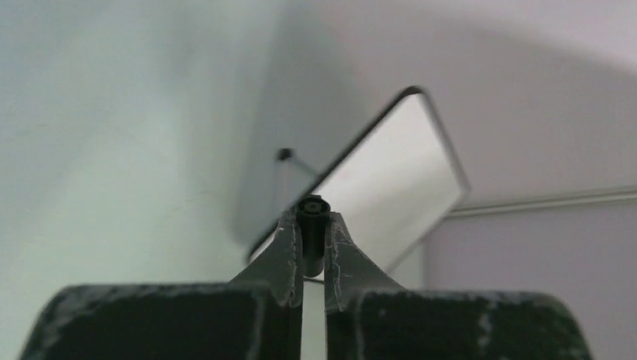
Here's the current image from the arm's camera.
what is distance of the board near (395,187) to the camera Close to 0.369 m.
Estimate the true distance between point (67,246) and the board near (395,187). Close to 0.276 m.
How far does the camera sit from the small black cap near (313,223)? The small black cap near (313,223) sits about 0.125 m away.
